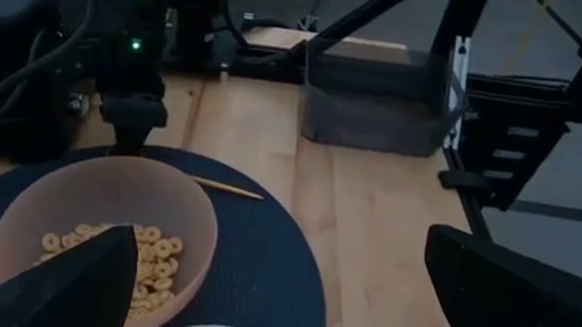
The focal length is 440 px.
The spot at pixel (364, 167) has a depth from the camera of 549mm.
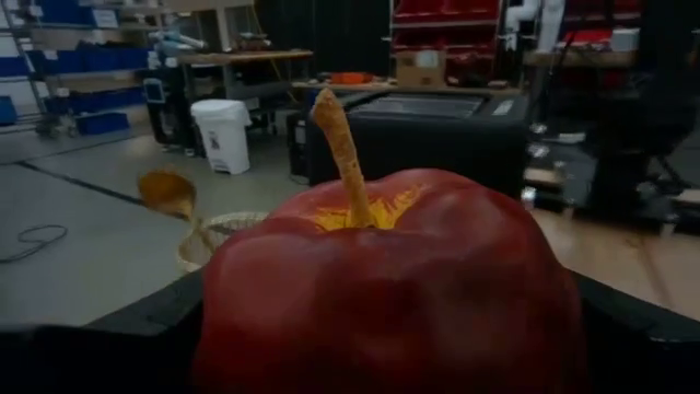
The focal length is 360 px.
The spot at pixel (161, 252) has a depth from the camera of 2041mm.
